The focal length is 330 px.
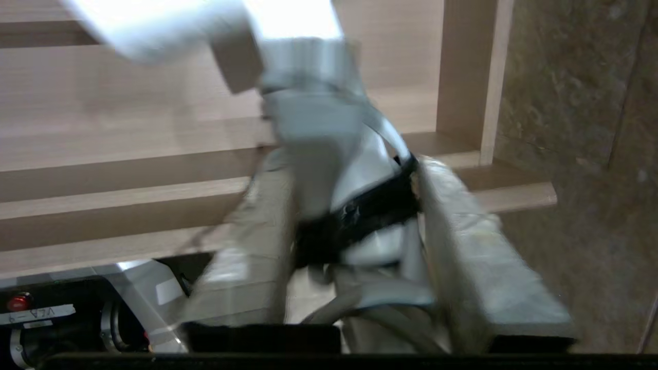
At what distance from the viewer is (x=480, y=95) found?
0.38 meters

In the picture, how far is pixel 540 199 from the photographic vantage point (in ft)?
1.10

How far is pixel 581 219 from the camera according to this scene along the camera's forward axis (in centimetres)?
39.3

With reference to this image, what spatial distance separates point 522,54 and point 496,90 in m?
0.14

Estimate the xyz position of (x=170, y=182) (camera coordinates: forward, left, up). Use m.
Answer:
(0.382, 0.185, 0.003)

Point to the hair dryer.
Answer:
(329, 153)

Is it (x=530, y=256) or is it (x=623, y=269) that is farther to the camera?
(x=530, y=256)

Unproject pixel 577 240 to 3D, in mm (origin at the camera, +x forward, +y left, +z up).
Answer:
(404, -304, -69)

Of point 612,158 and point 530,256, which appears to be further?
point 530,256

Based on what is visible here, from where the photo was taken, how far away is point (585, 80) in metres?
0.36

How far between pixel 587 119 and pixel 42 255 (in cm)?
56.6

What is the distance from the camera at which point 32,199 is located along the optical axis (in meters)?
0.36

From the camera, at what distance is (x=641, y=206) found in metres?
0.32

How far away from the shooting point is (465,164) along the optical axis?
0.40 m

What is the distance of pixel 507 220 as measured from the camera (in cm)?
53.4

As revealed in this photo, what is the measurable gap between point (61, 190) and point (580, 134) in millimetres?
594

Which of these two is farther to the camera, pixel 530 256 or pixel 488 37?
pixel 530 256

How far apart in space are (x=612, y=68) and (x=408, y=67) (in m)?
0.22
